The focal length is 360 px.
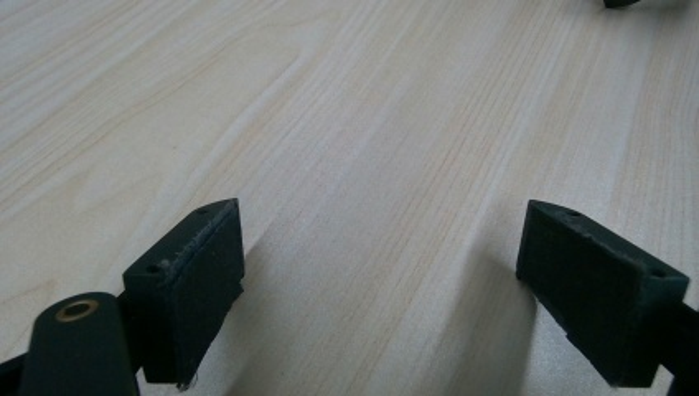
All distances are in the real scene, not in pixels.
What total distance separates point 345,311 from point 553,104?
0.109m

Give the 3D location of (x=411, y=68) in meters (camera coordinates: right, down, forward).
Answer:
(0.025, -0.052, 0.143)

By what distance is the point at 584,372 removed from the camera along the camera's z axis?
92 mm

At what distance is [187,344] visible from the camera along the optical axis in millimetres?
66

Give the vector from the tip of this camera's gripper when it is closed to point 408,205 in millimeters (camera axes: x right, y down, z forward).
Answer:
(9, -5, 1)

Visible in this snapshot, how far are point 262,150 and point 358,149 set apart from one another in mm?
33

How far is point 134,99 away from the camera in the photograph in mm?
134

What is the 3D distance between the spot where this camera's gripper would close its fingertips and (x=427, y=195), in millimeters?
18

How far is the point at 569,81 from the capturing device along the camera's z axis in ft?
0.461

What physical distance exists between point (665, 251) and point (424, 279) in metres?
0.074

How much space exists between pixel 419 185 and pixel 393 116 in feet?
0.099

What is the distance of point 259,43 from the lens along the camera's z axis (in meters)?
0.149

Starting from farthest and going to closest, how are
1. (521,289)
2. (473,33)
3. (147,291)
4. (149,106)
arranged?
(473,33), (149,106), (521,289), (147,291)

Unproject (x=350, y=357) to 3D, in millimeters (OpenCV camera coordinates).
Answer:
(0, 42, 93)

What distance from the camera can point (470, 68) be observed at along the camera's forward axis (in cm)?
14.4

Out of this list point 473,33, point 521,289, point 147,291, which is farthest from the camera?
point 473,33

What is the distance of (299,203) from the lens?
4.49 inches

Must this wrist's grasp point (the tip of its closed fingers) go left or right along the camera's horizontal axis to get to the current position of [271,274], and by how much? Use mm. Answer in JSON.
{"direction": "left", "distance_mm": 32}

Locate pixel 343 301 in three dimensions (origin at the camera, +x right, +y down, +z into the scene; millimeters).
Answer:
(-2, 29, 100)

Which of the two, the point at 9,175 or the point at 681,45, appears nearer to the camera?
the point at 9,175

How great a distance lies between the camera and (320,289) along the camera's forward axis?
10.1cm

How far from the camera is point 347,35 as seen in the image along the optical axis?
15.3 cm

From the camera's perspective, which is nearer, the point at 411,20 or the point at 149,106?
the point at 149,106

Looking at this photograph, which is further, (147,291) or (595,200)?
(595,200)

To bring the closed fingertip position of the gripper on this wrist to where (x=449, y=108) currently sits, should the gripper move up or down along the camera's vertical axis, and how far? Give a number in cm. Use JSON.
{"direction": "up", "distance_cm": 4.1}

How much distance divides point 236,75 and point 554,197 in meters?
0.124
